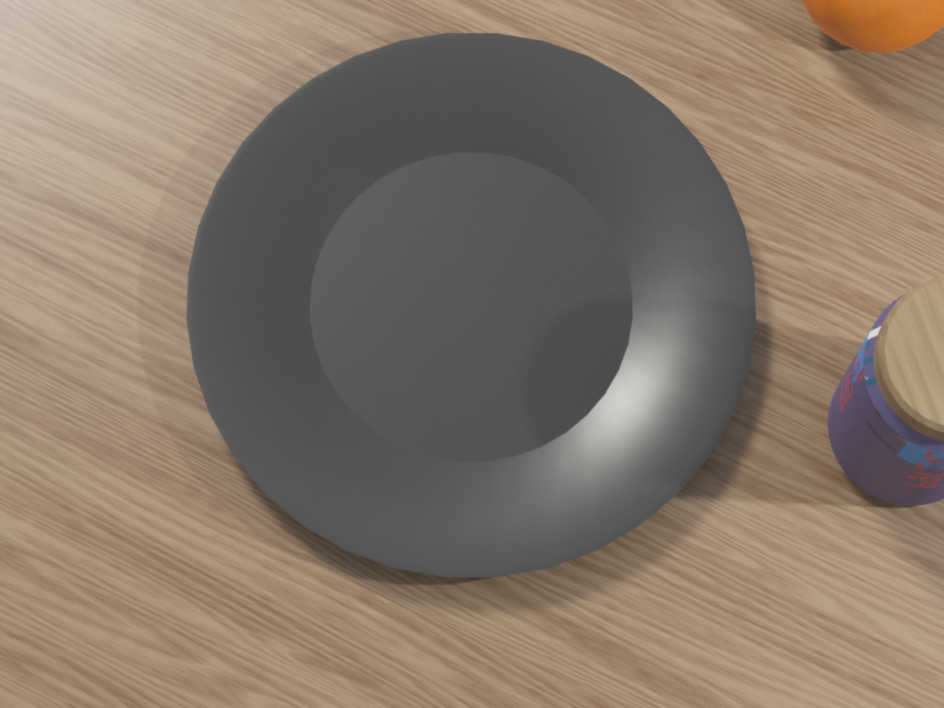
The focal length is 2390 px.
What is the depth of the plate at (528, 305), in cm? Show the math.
Real span ≈ 22.9 cm
Edges: (187, 305), (754, 305)
Apparent span = 754 - 187 = 567 px
Distance from the camera = focal length * real span / apparent span = 2390 * 22.9 / 567 = 96.5 cm
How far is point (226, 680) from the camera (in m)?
0.938
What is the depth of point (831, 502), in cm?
95.7
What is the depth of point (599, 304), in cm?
97.5
